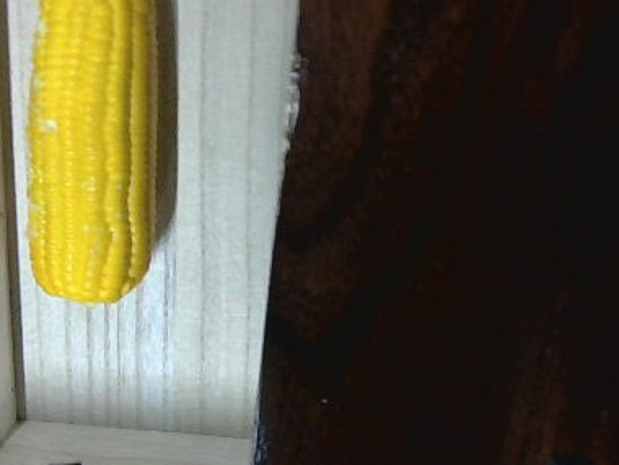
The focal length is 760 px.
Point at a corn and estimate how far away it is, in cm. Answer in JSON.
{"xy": [92, 103], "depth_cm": 27.3}
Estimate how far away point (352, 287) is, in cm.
24.2
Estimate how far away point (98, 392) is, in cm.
35.7
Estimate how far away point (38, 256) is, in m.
0.29
